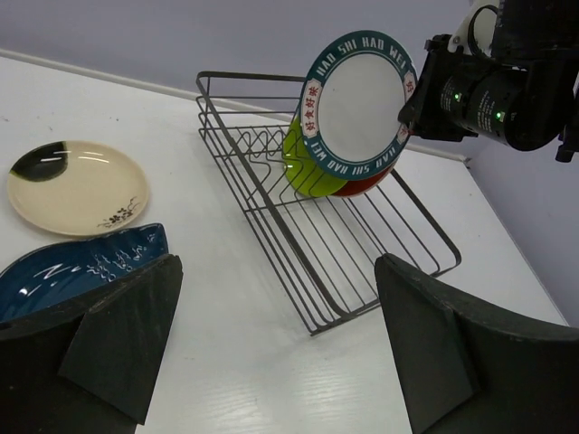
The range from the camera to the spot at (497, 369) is 64 millimeters.
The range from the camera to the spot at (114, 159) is 477 millimeters.
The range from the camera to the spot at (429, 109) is 351 millimeters.
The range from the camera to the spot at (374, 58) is 445 millimeters.
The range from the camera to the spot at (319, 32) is 619 millimeters.
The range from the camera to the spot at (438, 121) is 358 millimeters.
